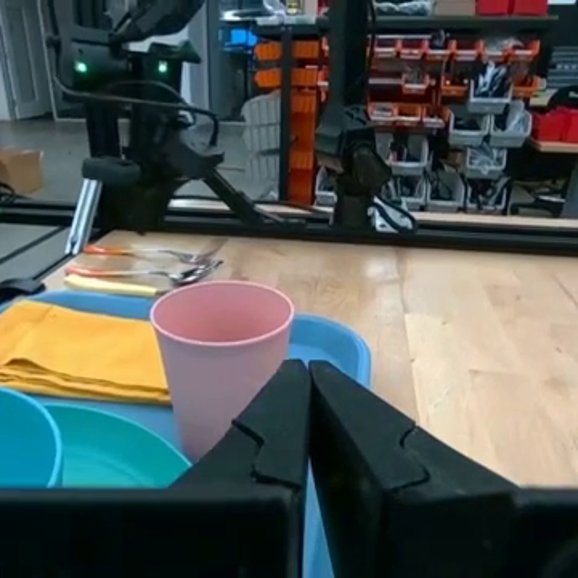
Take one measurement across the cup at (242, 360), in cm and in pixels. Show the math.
Real size ≈ 6.9 cm
Endpoints: (167, 379), (288, 349)
Size in the image = √((288 − 167)² + (379 − 349)²) = 125 px
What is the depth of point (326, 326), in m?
0.466
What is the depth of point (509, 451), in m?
0.349
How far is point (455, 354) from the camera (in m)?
0.466
